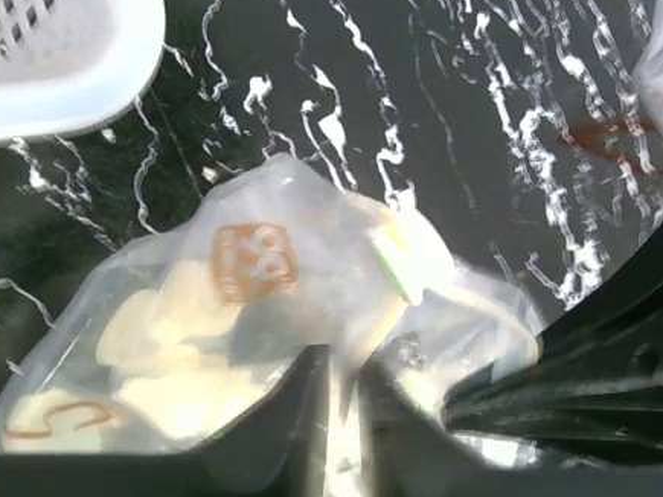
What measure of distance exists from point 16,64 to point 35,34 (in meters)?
0.021

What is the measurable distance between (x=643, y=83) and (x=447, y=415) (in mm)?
422

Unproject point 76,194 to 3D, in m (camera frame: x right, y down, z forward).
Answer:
(-0.109, -0.023, 0.260)

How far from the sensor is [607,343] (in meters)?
0.163

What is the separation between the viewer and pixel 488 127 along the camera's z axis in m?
0.409

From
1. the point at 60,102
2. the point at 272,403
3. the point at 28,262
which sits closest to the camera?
the point at 272,403

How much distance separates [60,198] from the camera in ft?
0.842

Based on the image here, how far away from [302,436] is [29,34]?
0.629ft

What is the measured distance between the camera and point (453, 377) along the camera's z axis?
0.197 m

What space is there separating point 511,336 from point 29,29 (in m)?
0.196

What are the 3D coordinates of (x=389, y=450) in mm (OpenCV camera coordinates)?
(8, 28, 80)

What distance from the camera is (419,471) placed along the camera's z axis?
0.070m

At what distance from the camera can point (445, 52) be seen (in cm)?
39.4

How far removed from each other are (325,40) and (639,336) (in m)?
0.249

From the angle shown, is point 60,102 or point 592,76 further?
point 592,76

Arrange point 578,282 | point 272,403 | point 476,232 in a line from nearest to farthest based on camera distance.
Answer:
point 272,403
point 476,232
point 578,282

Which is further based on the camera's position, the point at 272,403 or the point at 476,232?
the point at 476,232

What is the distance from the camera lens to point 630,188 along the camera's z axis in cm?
49.8

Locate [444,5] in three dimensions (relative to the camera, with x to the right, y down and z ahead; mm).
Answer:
(75, -159, 398)

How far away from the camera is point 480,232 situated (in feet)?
1.291

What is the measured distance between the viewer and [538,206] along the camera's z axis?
1.409 ft

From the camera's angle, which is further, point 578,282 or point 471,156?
point 578,282

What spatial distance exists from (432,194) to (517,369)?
0.660ft
